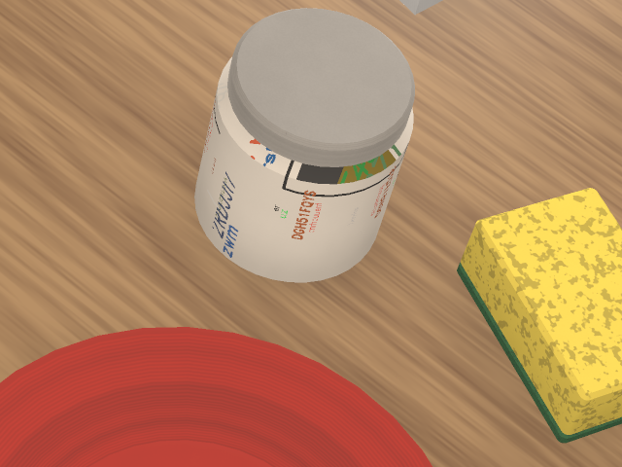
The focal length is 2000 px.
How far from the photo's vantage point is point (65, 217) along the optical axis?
886mm

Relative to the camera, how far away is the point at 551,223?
2.902 ft

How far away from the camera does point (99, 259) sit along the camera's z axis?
87.6 centimetres

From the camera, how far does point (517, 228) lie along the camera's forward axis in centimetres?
87.9

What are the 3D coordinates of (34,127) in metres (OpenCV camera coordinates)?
(-0.126, -0.048, 0.913)

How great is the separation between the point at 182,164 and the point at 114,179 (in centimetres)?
3.3

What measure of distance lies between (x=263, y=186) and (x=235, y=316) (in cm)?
6.8

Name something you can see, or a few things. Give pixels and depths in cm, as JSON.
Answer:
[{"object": "jar", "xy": [304, 144], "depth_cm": 81.1}]

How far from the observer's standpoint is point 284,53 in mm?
836

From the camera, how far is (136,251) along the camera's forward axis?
882 mm

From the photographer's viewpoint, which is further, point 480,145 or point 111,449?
point 480,145

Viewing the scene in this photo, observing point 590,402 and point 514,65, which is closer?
point 590,402

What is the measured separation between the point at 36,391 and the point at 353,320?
0.489ft

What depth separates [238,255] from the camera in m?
0.88

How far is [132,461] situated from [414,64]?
0.888 feet

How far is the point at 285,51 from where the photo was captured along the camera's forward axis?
0.84m

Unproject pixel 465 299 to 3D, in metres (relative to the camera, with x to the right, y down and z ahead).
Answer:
(0.069, 0.029, 0.899)

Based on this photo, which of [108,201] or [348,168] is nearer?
[348,168]
